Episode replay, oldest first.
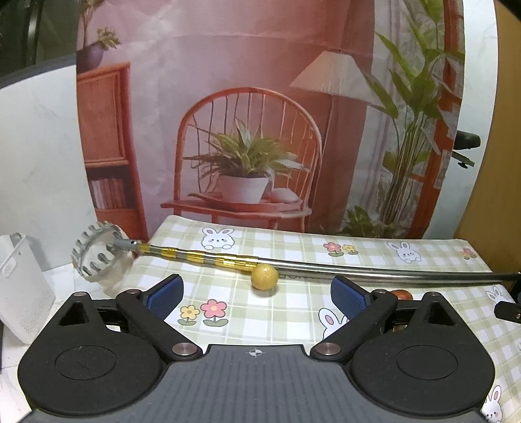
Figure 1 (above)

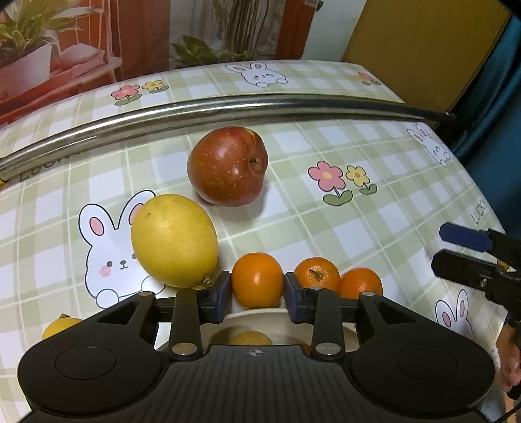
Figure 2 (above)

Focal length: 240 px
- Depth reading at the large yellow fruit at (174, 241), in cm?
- Around 12 centimetres.
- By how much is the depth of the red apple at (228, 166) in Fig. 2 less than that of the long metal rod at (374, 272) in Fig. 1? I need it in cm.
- 26 centimetres.
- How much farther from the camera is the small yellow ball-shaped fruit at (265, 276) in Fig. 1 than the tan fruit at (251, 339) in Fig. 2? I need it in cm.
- 26 centimetres.
